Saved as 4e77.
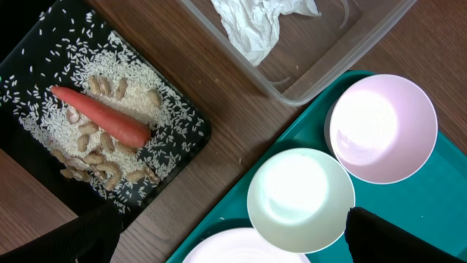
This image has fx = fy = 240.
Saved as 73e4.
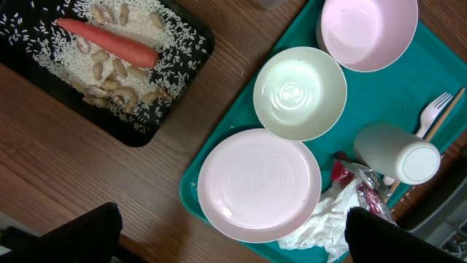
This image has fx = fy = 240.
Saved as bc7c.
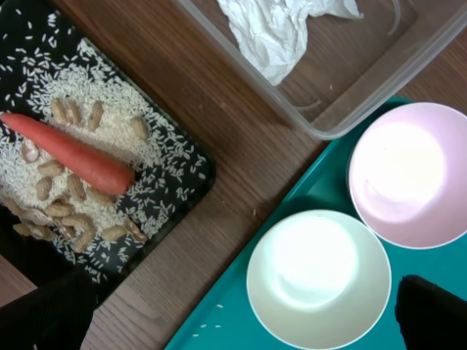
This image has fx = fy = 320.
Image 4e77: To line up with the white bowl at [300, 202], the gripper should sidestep right.
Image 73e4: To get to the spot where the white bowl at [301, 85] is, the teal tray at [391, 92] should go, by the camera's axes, 141 millimeters to the left, 7 millimeters up and 17 millimeters back.
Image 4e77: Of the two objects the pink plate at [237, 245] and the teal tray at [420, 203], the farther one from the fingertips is the teal tray.
